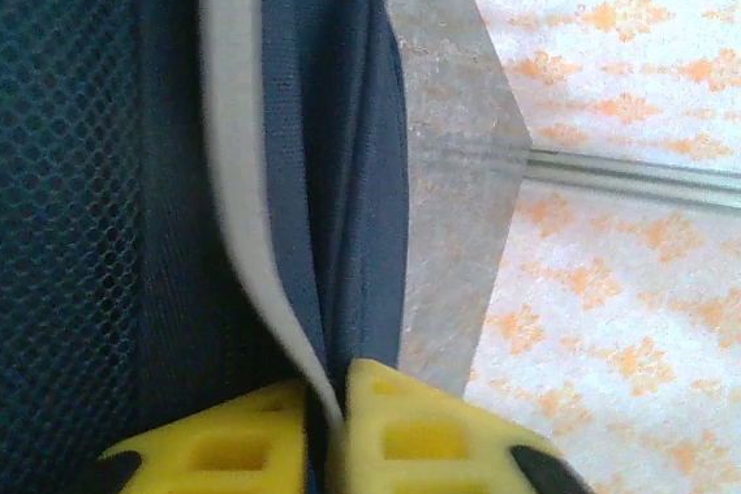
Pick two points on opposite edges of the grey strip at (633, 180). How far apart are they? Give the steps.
Real span ≈ 3.4 cm
Edges: (632, 194), (636, 163)
Span in the image = √((636 − 632)² + (194 − 163)²) = 31 px
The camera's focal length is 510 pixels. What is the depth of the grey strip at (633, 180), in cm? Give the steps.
Depth = focal length × real span ÷ span in the image = 510 × 3.4 ÷ 31 = 55.9 cm
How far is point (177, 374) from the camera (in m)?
0.079
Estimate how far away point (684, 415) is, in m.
0.498
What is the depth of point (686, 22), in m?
0.341
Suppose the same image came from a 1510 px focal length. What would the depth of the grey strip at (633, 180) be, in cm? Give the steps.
Depth = focal length × real span ÷ span in the image = 1510 × 3.4 ÷ 31 = 165.6 cm
